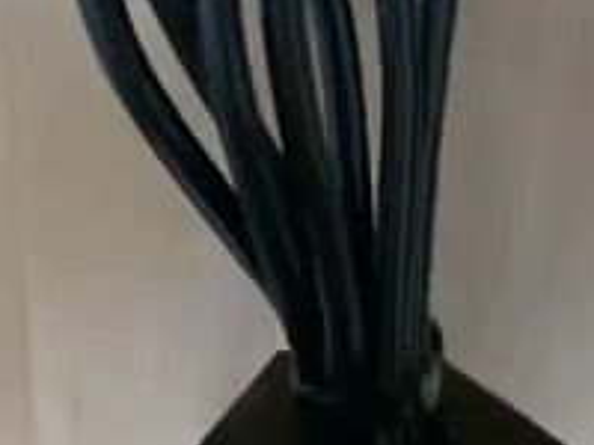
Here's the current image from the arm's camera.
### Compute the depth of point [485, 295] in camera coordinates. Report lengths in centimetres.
11.1 centimetres

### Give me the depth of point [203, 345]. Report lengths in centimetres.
11.6 centimetres

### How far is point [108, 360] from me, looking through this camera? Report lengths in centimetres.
11.8 centimetres

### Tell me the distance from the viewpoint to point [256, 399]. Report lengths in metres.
0.089 metres

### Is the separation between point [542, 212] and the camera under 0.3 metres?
Yes

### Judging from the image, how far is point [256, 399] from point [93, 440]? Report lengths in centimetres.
4.2 centimetres

